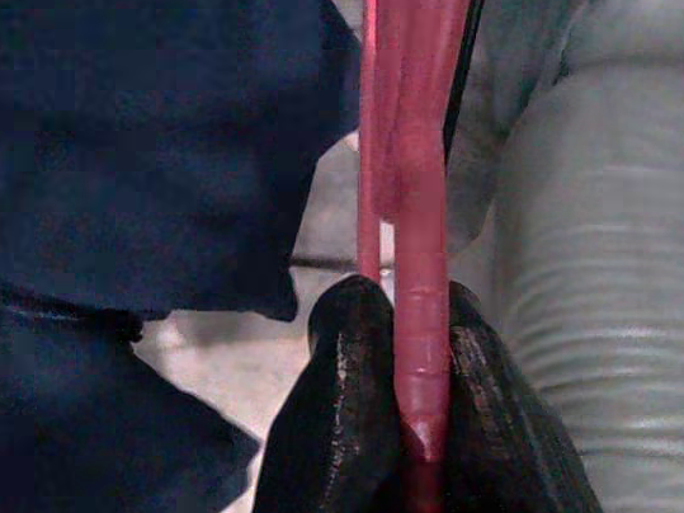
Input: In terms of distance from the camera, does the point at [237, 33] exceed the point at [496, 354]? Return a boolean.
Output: True
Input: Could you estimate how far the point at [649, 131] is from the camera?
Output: Looks like 438 millimeters.
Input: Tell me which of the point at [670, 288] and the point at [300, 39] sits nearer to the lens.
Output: I'd say the point at [300, 39].
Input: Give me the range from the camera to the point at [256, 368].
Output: Roughly 756 millimeters.
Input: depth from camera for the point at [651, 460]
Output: Roughly 324 millimeters from the viewpoint.
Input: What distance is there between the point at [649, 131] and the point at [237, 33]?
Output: I get 379 millimeters.
